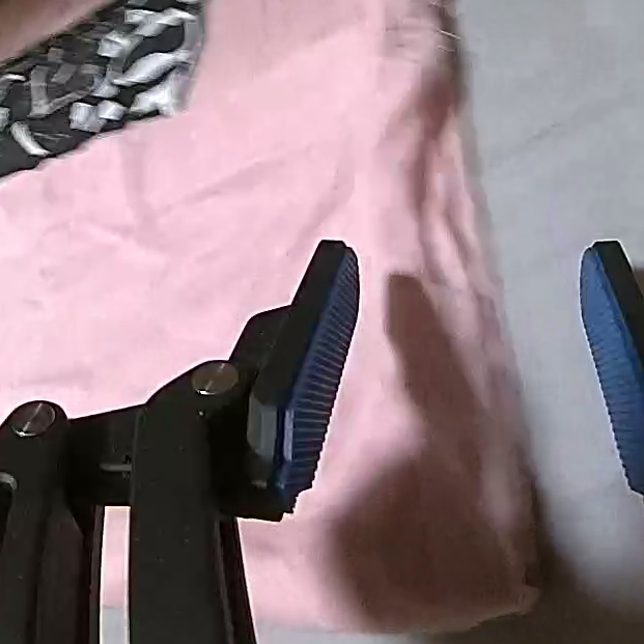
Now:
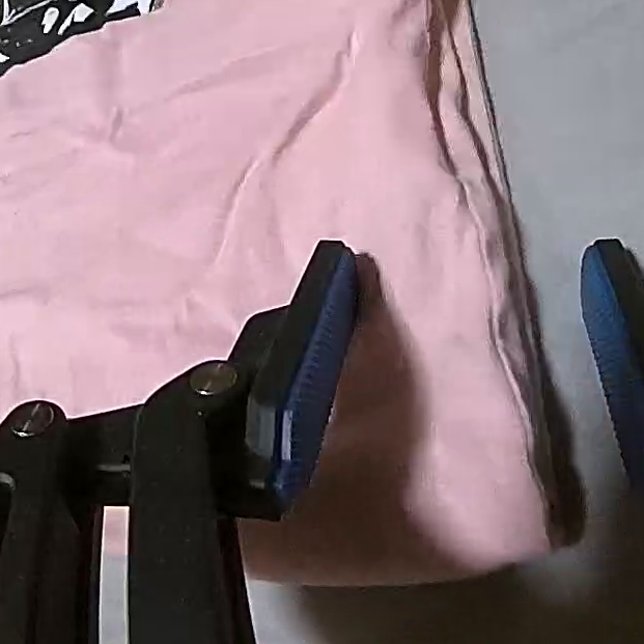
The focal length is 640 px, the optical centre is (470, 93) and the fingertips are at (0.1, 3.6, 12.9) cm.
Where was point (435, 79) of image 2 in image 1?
[425, 194]
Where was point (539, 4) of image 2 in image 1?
[531, 102]
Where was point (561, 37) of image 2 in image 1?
[551, 133]
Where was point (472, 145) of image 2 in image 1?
[461, 255]
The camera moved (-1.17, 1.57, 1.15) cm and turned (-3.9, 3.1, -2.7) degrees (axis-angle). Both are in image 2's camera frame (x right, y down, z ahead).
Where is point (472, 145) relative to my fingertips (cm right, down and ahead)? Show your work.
Same point in image 1: (461, 255)
Lens distortion: small
Corrected for the turn = (461, 255) rotated by (3.9, -3.1, 2.7) degrees = (420, 208)
Shift in y = 208 − 145 = 63 px
Pixels from centre = 208 − 93 = 115 px
Depth = (focal length × move down − pixels from centre × move ahead) / shift = (640 × 1.57 − 115 × 1.15) / 63 = (1004.8 − 132.25) / 63 = 872.55 / 63 = 13.8 cm
Right of the camera = (x − centre x) × depth / focal length = (472 − 470) × 13.8 / 640 = 0.0 cm
Down from the camera = (y − centre y) × depth / focal length = (145 − 93) × 13.8 / 640 = 1.1 cm
From the fingertips = (right, down, depth) − fingertips = (0.0, 1.1, 13.8) − (0.1, 3.6, 12.9) = (-0.1, -2.5, 0.9) cm
Between the fingers? no
